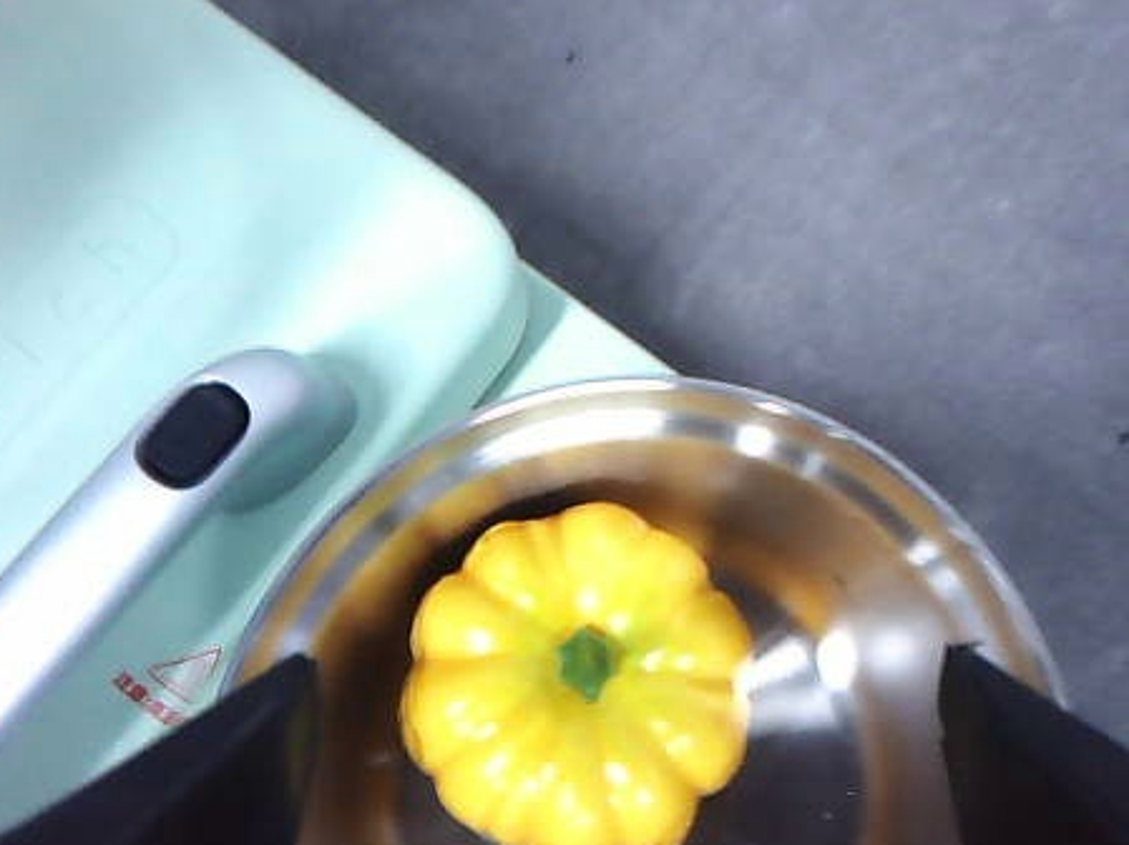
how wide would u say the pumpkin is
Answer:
73 millimeters.
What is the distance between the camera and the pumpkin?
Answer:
238 millimeters.
